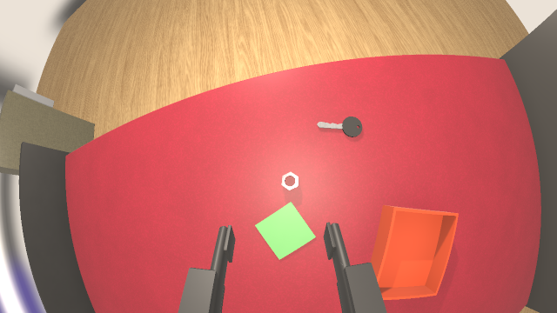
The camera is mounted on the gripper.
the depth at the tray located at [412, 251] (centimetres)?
approx. 21.1 centimetres
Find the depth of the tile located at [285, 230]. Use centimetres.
approx. 23.6 centimetres
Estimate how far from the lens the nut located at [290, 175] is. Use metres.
approx. 0.237 metres
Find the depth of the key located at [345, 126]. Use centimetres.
approx. 24.6 centimetres
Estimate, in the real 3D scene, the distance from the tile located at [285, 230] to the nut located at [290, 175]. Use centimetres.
approx. 6.9 centimetres
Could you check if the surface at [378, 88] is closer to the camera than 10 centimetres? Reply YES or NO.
NO
